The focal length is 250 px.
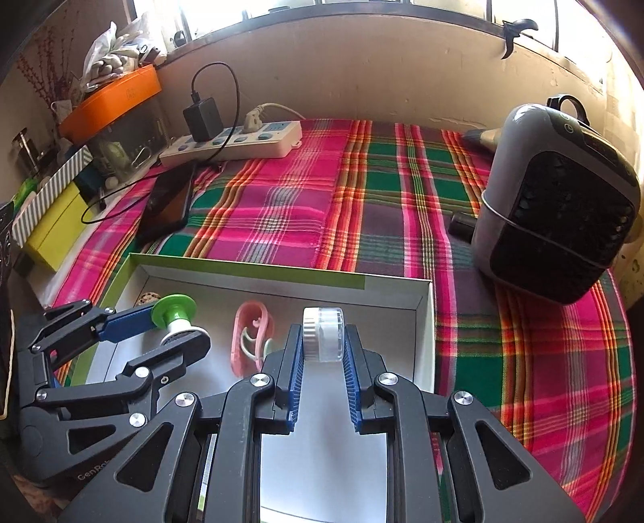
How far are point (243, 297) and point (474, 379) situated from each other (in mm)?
167

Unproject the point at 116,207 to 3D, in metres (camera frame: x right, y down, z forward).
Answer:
(-0.354, -0.109, 0.312)

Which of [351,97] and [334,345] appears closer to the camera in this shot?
[334,345]

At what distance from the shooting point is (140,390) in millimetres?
78

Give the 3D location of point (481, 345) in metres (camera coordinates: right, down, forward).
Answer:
(0.106, 0.050, 0.133)

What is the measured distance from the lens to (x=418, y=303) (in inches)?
5.73

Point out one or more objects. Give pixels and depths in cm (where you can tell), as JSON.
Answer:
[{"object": "pink clip", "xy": [252, 338], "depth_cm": 14.2}, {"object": "spool", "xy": [174, 314], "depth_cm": 13.7}, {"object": "orange box", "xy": [112, 100]}, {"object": "white ribbed lid", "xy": [324, 334], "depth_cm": 10.7}, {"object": "grey fan heater", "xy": [559, 200]}]

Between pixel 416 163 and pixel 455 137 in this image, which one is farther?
pixel 455 137

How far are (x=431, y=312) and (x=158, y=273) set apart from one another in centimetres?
21.7

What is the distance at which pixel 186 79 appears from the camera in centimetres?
34.2

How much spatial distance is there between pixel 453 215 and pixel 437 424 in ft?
0.601

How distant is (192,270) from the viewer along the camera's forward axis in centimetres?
16.9

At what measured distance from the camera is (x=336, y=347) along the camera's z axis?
10.8 centimetres

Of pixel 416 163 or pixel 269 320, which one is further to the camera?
pixel 416 163

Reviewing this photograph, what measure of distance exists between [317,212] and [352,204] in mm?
33

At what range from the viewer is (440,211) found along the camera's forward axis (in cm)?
20.9

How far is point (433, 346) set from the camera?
10.4cm

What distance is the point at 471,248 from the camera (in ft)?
0.539
